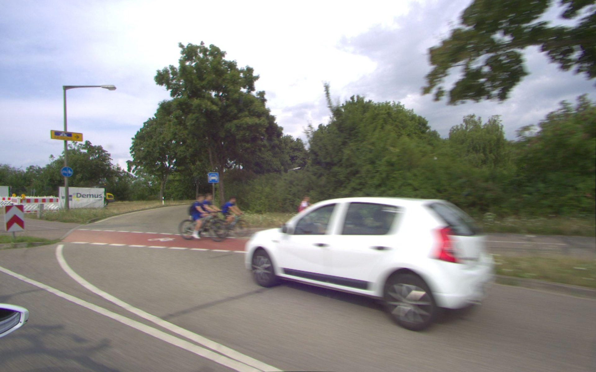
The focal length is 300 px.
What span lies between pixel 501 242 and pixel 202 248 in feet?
30.0

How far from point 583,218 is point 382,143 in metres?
7.83

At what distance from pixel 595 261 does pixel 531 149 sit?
7.82m

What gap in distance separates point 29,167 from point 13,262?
2850 inches

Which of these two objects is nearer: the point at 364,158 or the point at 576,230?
the point at 576,230

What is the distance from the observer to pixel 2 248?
8.52 metres

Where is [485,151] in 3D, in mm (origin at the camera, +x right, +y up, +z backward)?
(22198, 4605, -36095)

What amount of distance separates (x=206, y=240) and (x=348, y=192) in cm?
741

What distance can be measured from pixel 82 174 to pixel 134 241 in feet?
180

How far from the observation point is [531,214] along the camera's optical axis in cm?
1151

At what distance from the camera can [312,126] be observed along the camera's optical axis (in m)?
17.4

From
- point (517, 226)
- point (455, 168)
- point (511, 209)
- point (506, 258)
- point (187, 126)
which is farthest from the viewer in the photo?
point (187, 126)

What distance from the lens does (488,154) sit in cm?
3579

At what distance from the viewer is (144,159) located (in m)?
41.0

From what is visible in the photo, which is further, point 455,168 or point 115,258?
point 455,168

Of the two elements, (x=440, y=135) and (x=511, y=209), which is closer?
(x=511, y=209)

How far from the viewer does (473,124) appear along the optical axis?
38.9 m

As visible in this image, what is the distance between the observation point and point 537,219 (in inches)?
460

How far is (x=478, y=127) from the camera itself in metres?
37.7

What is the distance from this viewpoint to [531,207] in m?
11.9

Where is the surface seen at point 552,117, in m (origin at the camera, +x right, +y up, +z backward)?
(10.50, 2.95, -12.59)

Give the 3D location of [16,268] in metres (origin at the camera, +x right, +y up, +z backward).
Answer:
(-5.77, -1.53, -6.24)

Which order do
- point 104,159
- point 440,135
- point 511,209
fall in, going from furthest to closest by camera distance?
point 440,135 → point 104,159 → point 511,209
